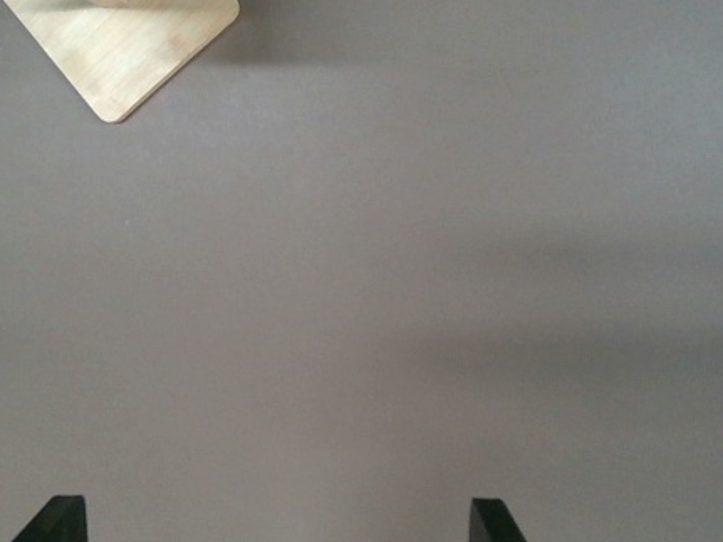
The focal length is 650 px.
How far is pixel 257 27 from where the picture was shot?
0.566 m

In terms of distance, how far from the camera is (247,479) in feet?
2.069

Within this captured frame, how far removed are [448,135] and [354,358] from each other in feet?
0.719

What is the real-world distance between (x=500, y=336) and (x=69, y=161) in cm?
42.8

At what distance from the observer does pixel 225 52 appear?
1.867 ft

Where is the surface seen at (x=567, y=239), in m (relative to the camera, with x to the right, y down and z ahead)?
(0.182, -0.028, 0.590)

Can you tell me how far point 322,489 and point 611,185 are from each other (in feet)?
1.273

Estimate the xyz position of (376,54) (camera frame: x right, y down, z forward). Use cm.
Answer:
(1.2, -18.7, 56.8)

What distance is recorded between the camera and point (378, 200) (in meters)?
0.587

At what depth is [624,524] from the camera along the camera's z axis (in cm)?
63.1

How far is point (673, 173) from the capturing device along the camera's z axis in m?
0.580

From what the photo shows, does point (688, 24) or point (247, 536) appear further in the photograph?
point (247, 536)

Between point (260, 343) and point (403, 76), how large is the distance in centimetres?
27.3

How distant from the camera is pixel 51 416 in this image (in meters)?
0.624

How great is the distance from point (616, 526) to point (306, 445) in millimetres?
308

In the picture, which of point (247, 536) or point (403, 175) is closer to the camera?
point (403, 175)

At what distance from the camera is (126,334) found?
61.0 cm

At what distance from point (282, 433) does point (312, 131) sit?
0.286m

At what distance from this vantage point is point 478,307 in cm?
60.1

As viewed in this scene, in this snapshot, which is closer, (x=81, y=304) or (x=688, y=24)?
(x=688, y=24)

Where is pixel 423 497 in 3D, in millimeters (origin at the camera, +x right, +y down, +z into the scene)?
(60, 220, 630)
